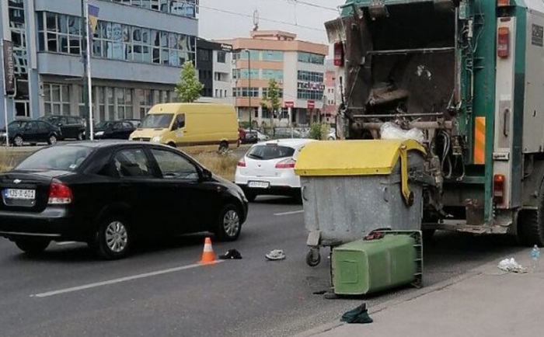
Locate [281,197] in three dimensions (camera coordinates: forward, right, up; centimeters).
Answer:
(2020, 26, -78)

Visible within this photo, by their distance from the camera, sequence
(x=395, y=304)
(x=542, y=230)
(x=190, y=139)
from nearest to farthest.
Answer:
(x=395, y=304)
(x=542, y=230)
(x=190, y=139)

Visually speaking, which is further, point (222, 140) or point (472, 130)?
point (222, 140)

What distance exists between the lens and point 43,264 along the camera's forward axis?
9.98 m

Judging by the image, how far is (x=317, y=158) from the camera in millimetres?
8672

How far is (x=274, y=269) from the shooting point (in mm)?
9641

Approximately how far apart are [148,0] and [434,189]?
57737 millimetres

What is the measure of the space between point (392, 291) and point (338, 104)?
316cm

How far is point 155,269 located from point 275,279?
1.65m

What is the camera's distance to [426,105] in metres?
10.5

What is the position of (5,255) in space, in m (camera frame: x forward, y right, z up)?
(10.74, -3.79, -1.23)

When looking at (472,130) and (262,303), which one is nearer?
(262,303)

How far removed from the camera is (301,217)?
1549 cm

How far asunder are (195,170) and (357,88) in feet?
9.56

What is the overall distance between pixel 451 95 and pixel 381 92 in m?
1.13

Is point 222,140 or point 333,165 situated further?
point 222,140

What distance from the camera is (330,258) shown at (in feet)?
26.3

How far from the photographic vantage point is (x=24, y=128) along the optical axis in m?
42.8

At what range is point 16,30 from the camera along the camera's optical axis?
52438mm

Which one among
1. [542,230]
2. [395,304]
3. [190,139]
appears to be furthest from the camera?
[190,139]

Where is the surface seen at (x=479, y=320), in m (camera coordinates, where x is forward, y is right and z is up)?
(6.45, 1.77, -1.29)

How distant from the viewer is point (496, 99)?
368 inches

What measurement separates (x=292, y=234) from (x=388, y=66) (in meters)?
3.67
